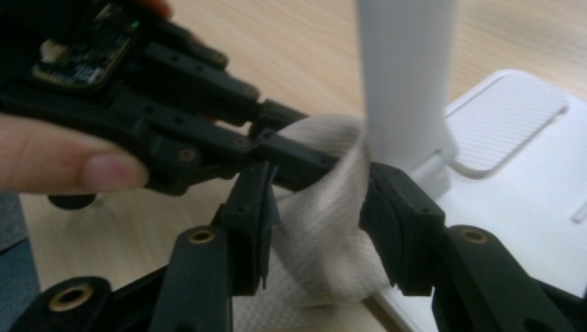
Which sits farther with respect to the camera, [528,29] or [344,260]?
[528,29]

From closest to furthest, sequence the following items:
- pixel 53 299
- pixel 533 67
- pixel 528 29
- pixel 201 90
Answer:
pixel 53 299
pixel 201 90
pixel 533 67
pixel 528 29

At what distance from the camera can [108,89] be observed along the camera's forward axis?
11.3 centimetres

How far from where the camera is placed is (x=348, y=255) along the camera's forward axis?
0.362ft

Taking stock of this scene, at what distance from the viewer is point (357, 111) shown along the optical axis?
0.21 meters

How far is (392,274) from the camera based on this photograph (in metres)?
0.07

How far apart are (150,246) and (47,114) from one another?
0.303 feet

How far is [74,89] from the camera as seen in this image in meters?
0.10

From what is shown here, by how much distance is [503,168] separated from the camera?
6.16 inches

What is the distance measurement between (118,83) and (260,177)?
75 mm

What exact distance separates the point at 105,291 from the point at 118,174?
0.189 ft

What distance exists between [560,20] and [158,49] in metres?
0.32

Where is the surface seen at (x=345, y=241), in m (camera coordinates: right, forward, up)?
(0.018, 0.106, -0.027)

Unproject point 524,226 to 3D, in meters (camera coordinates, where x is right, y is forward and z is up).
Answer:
(0.108, 0.139, -0.028)

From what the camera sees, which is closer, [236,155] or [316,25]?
[236,155]

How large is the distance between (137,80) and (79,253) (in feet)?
0.36

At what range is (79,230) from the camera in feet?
0.58

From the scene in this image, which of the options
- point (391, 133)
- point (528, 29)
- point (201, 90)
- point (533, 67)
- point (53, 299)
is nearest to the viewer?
point (53, 299)

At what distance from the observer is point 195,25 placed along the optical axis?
296 millimetres

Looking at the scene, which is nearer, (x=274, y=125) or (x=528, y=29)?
(x=274, y=125)

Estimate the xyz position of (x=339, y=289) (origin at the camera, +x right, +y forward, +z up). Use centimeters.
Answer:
(1.9, 12.0, -5.0)

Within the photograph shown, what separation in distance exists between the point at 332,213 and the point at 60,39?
11.5 centimetres

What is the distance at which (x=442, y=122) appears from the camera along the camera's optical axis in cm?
12.3
